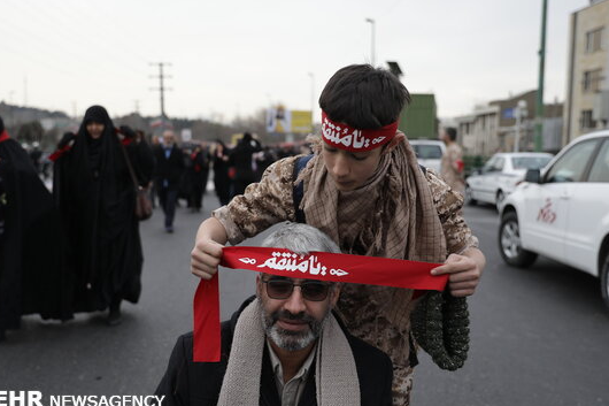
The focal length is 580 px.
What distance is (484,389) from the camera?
4.10 meters

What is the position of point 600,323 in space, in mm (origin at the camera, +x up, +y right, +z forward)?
(-1183, 2901, 5690)

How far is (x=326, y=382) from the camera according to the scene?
2.01 meters

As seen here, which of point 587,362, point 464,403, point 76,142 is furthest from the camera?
point 76,142

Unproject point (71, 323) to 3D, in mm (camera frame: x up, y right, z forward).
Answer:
(-1166, -2249, 5619)

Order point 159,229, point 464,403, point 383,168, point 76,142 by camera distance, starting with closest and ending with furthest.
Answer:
point 383,168 → point 464,403 → point 76,142 → point 159,229

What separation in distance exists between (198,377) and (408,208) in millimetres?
948

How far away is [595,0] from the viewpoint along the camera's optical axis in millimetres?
14569

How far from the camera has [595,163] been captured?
6.42 m

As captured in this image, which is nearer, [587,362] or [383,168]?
[383,168]

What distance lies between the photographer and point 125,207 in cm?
574

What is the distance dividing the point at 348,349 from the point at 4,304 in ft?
13.0

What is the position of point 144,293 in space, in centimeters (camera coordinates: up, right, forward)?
(-104, -184, 668)

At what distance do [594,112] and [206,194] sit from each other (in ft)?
46.9

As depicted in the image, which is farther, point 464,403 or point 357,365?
point 464,403

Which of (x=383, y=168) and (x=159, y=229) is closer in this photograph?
(x=383, y=168)

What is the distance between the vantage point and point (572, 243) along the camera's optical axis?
655 centimetres

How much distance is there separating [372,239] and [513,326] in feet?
13.2

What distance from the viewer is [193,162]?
1644 cm

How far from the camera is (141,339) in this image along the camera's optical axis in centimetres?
510

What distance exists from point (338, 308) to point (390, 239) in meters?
0.41

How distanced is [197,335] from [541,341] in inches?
159

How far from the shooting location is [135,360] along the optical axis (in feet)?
15.0
